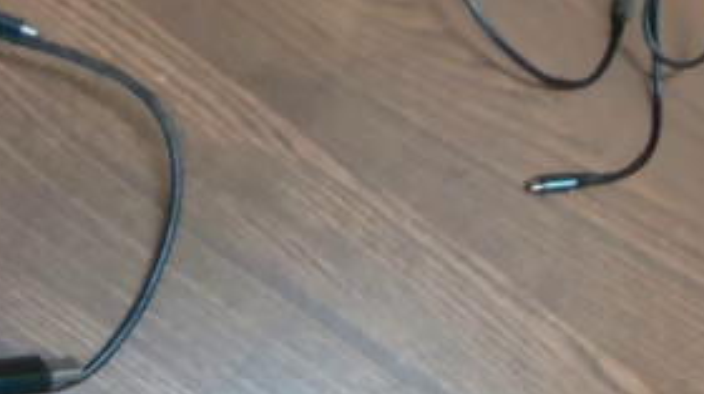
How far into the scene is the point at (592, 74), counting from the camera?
0.512 metres
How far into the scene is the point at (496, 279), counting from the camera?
0.425 metres
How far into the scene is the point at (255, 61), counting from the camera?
0.426 metres
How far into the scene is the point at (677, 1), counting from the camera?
0.577 metres
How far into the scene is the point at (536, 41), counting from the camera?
0.507 metres
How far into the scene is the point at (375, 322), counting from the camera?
0.392 metres
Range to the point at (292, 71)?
0.431 metres
